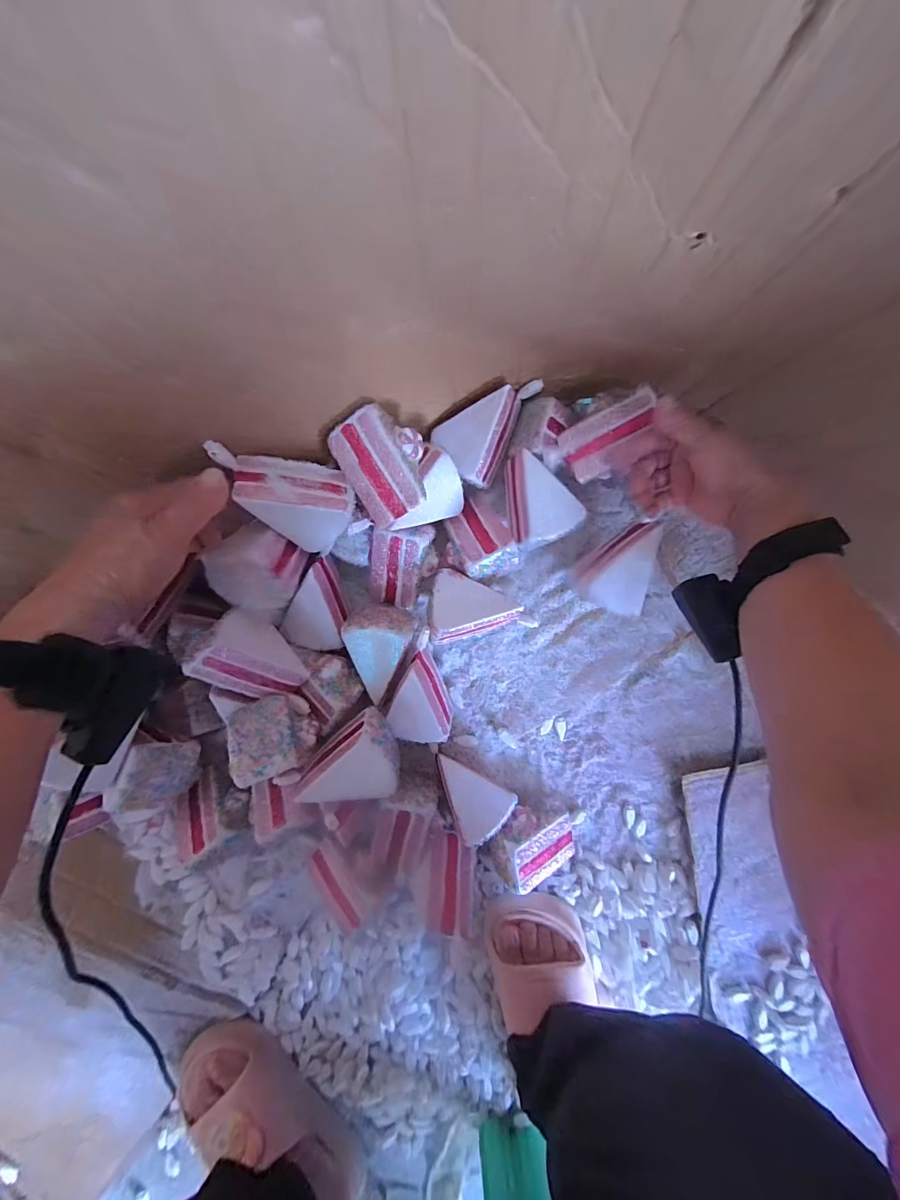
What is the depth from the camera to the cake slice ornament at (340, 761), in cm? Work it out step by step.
Opposite edges: (297, 783), (398, 783)
Physical size across the line of sight ≈ 9.2 cm
Apparent size = 398 - 297 = 101 px
Focal length ≈ 400 px
Distance = focal length × physical size / apparent size = 400 × 9.2 / 101 = 36.4 cm
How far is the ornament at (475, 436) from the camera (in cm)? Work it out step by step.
Opposite edges: (442, 450), (517, 390)
Physical size across the line of sight ≈ 9.6 cm
Apparent size = √((517 - 442)² + (450 - 390)²) = 96 px
Distance = focal length × physical size / apparent size = 400 × 9.6 / 96 = 40.0 cm
